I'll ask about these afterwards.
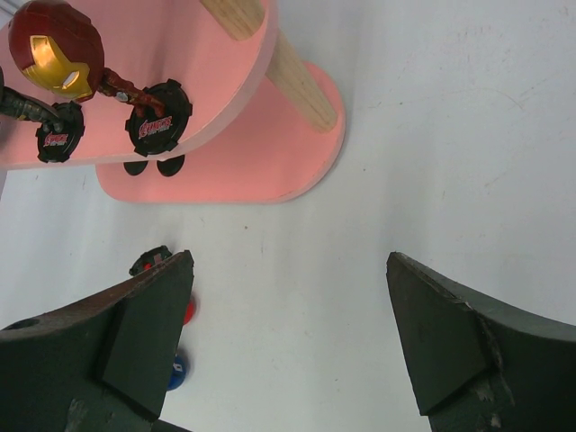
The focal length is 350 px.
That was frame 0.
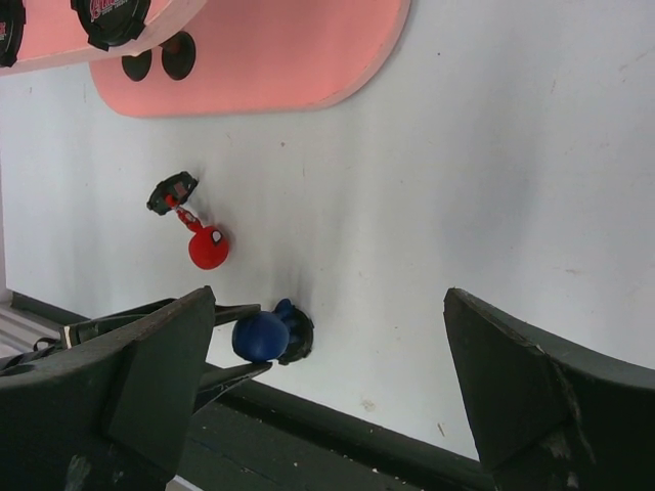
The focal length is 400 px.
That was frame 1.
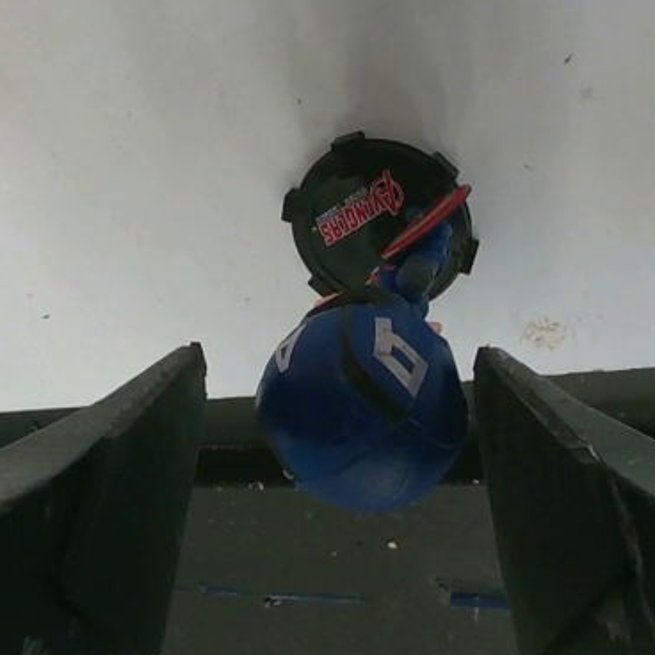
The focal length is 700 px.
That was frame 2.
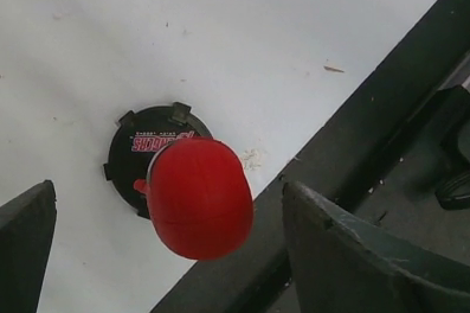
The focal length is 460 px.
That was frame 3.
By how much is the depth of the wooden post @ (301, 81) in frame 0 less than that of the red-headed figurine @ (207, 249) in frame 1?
10.2cm.
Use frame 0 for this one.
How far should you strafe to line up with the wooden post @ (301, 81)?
Right by 1.0cm.
